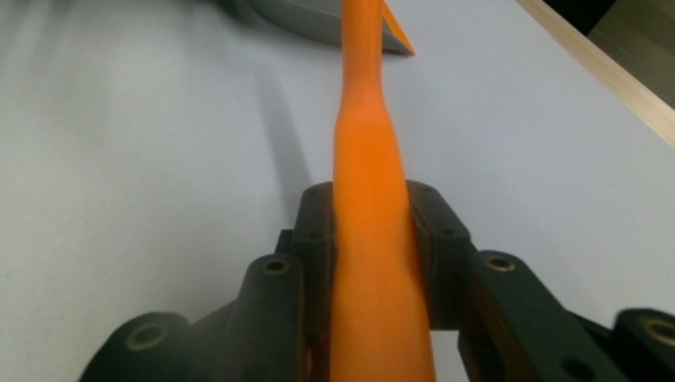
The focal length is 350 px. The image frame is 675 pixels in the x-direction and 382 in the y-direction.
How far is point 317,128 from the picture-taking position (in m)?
0.21

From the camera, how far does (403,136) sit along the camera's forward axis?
8.72 inches

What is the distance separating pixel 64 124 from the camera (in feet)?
0.61

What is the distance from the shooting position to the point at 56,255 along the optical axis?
14.1 cm

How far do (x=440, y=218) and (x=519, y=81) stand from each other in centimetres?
26.3

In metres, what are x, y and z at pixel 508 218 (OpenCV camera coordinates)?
(0.096, 0.016, 0.192)

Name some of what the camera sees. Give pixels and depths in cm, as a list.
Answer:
- orange handle (370, 239): 8.2 cm

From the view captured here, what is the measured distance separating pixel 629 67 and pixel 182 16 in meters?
1.52

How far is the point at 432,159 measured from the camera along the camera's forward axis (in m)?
0.21

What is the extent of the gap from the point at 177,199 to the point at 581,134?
0.906 feet

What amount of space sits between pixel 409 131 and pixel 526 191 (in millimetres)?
79

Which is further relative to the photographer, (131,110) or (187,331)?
(131,110)

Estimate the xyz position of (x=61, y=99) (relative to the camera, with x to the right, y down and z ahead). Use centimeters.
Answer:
(-15.7, -5.2, 19.6)

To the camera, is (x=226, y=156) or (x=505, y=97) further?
(x=505, y=97)

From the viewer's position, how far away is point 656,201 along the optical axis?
220 mm

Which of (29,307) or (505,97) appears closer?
(29,307)

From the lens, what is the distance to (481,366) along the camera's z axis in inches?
2.59

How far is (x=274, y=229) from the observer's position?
0.539 feet
